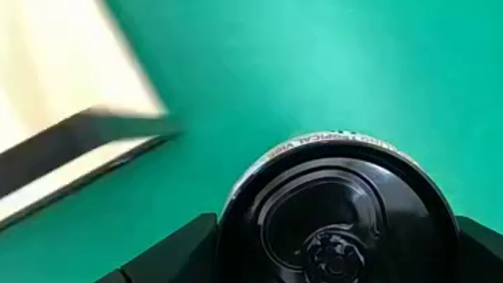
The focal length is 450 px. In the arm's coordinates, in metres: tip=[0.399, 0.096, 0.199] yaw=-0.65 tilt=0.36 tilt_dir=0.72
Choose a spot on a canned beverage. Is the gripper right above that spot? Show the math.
Canned beverage: at (337, 241)
Where the gripper would land: (336, 234)
Error right in the picture ≈ -0.002 m
Error up in the picture ≈ 0.001 m
Picture right, in the arm's axes = (cos(yaw), sin(yaw)) = (cos(-0.65), sin(-0.65)) = (0.796, -0.605)
Picture up, in the arm's axes = (-sin(yaw), cos(yaw)) = (0.605, 0.796)
Move = error right × picture right + error up × picture up = -0.002 × (0.796, -0.605) + 0.001 × (0.605, 0.796) = (-0.001, 0.002) m
Target = tip + move = (0.399, 0.096) + (-0.001, 0.002) = (0.398, 0.098) m
Length of the move = √((-0.001)² + 0.002²) = 0.002 m
Lined up (within 0.02 m)? 0.002 < 0.02, so yes
